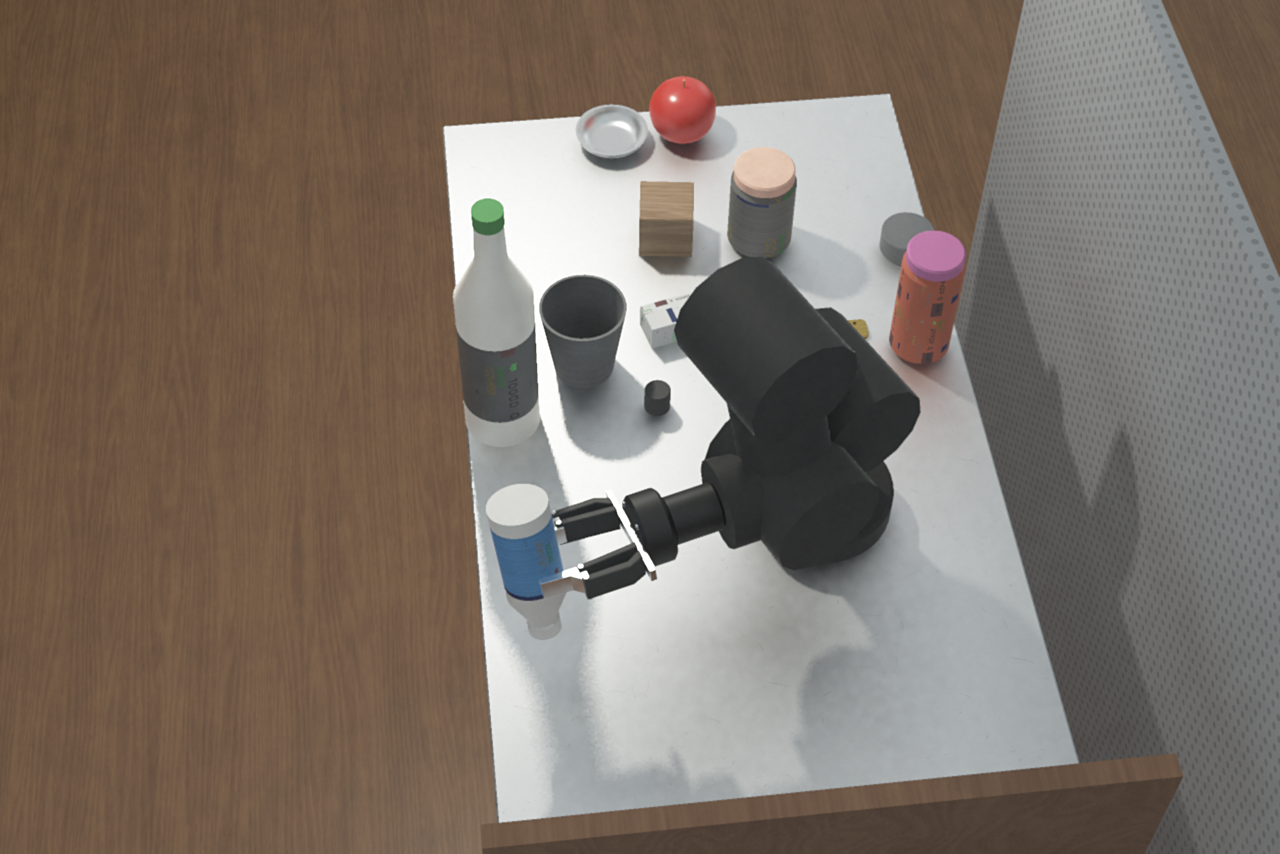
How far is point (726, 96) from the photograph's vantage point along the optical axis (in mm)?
3580

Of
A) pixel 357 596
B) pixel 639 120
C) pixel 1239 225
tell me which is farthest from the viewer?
pixel 357 596

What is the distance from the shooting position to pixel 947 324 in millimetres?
1958

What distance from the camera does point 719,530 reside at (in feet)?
5.559

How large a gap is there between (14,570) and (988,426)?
148.2 centimetres

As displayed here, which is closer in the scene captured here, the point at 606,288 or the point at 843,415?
the point at 843,415

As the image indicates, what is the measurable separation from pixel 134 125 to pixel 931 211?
1.451 metres

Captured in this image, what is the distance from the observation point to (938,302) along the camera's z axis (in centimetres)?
192.1

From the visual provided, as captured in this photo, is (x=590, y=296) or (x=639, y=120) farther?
(x=639, y=120)

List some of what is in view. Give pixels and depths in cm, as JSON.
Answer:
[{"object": "jar", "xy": [927, 297], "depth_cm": 191.6}]

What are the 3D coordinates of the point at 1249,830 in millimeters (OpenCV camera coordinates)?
(544, 360, 1719)

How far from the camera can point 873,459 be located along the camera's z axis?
1757 mm

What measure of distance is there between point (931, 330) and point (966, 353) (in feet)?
2.082

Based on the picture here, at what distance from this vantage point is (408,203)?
3.404 m

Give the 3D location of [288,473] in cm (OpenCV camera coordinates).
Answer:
(-55.5, 7.3, 304.3)

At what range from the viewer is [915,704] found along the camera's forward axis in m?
1.759

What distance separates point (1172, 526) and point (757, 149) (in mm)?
581

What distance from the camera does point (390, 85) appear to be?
11.774 ft
